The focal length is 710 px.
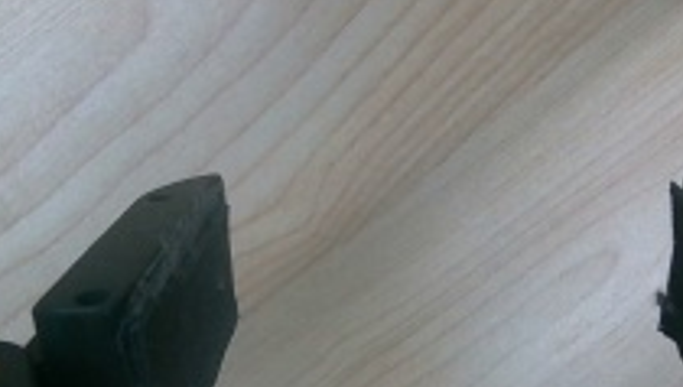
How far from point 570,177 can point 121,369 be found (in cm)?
13.8

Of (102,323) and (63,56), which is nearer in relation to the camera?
(102,323)

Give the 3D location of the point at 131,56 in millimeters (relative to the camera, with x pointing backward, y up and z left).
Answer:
(-185, 34, 52)

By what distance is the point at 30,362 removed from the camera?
76 millimetres

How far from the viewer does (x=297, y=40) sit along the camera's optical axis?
0.186m

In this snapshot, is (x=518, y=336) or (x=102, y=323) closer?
(x=102, y=323)

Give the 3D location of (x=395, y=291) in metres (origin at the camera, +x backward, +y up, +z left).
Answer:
(-0.178, -0.025, -0.014)

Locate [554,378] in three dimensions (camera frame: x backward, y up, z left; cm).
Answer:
(-17.6, -4.8, -5.5)

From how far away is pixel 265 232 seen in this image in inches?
7.08

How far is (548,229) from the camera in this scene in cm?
18.0

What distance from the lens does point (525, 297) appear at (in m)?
0.178

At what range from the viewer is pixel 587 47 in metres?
0.187

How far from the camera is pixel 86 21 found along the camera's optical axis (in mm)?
186

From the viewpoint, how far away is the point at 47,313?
0.241 ft

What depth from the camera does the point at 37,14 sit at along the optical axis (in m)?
0.186

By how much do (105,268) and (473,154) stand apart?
119 millimetres

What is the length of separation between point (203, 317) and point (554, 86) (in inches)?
4.97

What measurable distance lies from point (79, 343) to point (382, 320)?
11.2cm

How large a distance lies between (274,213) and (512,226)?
61mm

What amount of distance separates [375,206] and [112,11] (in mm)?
83
